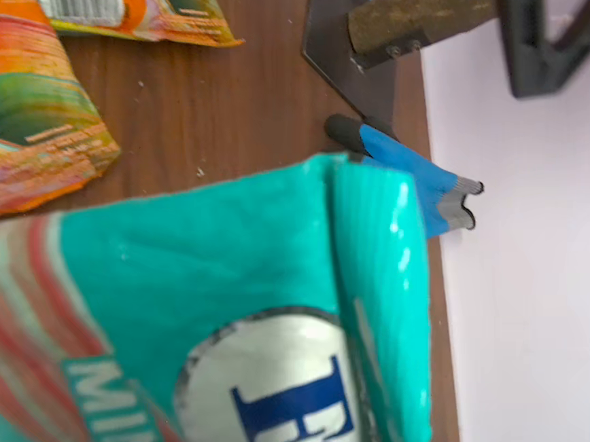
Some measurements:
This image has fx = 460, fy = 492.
Prompt: How far does the camera sit from the spot at x=464, y=207 in inches?
Response: 21.8 inches.

Prompt: Which of the two, the spot at x=469, y=296 or the teal candy packet near x=143, y=381, is further from the camera?
Response: The spot at x=469, y=296.

Prompt: The spot at x=497, y=435 is how far from the camera in inches?
Response: 20.0 inches.

Prompt: In this picture, how far from the camera is the spot at x=473, y=287 in inches?
Response: 21.4 inches.

